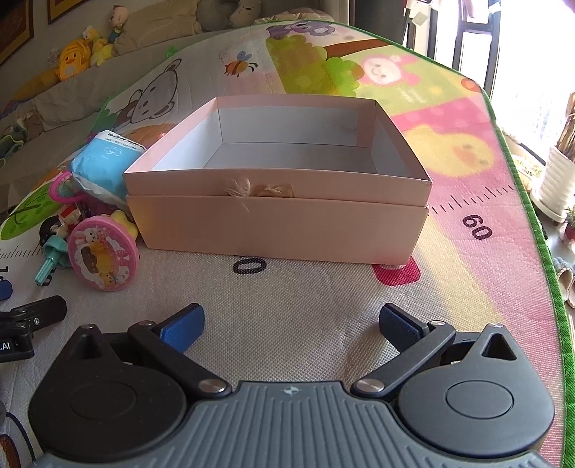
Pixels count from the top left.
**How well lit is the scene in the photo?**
The scene is brightly lit, with the strongest light at the upper right.

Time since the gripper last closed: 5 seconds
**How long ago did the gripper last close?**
The gripper last closed 5 seconds ago.

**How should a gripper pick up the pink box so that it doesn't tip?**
Grip it firmly by the sides and keep it level while lifting.

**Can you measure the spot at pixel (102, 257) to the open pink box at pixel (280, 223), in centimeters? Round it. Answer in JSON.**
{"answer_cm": 12}

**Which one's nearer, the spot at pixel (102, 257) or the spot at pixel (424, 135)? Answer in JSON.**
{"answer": "spot at pixel (102, 257)"}

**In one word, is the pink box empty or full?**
Empty

